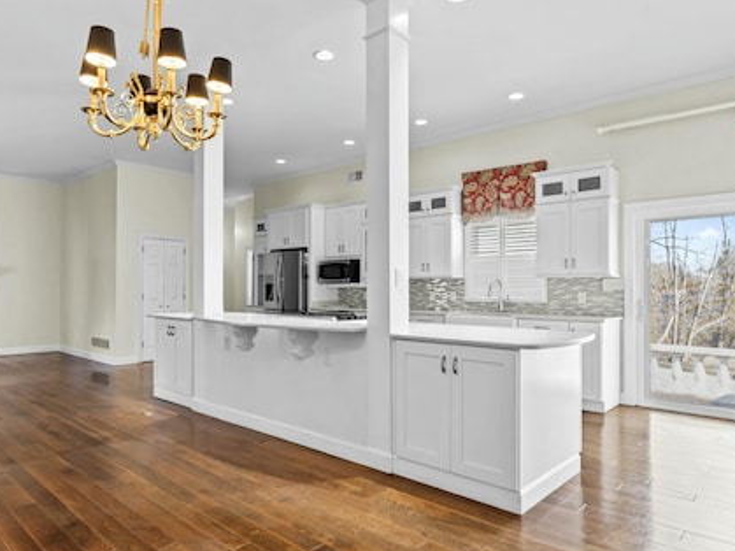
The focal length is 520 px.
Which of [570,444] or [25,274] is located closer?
[570,444]

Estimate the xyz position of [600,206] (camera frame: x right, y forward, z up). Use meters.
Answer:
(2.26, 5.15, 0.67)

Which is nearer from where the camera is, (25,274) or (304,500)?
(304,500)

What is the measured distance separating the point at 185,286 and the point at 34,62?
471 cm

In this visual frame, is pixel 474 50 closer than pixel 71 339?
Yes

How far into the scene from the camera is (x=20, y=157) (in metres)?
7.36

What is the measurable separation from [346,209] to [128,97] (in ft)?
15.1

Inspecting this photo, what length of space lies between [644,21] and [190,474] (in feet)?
14.4

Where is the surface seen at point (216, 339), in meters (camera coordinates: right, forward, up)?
(-1.37, 4.69, -0.58)

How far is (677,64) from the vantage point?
452 centimetres

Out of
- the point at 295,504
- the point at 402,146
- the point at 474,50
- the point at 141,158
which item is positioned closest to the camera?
the point at 295,504

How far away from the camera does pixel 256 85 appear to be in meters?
4.94

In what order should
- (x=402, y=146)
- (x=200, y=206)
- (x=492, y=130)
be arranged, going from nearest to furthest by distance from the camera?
(x=402, y=146) < (x=200, y=206) < (x=492, y=130)

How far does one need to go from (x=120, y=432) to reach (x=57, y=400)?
1574mm

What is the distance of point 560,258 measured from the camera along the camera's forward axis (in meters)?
5.40

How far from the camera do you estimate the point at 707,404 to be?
4808mm

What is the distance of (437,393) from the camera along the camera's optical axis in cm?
307

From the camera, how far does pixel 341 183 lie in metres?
7.92

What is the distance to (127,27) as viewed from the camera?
3823 mm

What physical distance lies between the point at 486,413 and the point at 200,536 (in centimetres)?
158

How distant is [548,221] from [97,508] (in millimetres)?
4674

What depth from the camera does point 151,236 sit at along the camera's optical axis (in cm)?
812

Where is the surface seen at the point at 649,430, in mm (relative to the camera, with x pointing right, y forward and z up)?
(2288, 4269, -1264)
